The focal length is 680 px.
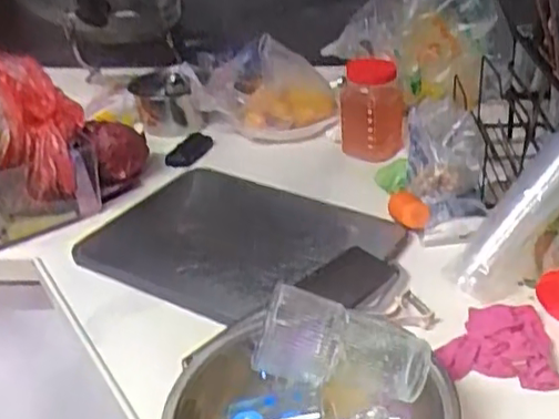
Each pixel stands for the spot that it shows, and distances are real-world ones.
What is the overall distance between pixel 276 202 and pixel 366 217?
0.163 metres

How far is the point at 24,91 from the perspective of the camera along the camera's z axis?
1190mm

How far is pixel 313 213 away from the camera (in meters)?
1.128

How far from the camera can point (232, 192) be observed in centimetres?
117.5

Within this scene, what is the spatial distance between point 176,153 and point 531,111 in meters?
0.691

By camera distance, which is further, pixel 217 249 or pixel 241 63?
pixel 241 63

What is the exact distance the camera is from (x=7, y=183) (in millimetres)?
1160

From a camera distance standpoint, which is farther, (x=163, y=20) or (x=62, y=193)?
(x=163, y=20)

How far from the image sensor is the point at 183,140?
1.408 m

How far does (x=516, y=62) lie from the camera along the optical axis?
1197 mm

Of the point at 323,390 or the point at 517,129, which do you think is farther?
the point at 517,129

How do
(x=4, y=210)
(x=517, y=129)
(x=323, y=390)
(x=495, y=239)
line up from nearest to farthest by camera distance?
1. (x=323, y=390)
2. (x=495, y=239)
3. (x=4, y=210)
4. (x=517, y=129)

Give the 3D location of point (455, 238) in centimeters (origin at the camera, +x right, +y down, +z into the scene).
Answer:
(26.6, 4.4, 100.3)

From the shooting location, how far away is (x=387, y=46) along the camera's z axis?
127.4cm

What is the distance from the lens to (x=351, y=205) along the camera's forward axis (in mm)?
1091

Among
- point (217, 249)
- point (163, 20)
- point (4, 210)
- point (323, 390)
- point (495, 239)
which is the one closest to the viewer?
point (323, 390)

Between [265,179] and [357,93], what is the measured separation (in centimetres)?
23.6

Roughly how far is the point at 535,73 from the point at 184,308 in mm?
769

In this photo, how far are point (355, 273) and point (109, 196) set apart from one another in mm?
533

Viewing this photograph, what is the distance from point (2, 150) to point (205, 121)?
15.34 inches

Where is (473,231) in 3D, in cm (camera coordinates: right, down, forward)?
(29.2, 3.3, 99.8)

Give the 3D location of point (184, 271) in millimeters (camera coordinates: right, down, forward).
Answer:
(-131, 87, 981)

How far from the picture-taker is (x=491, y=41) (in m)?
1.283
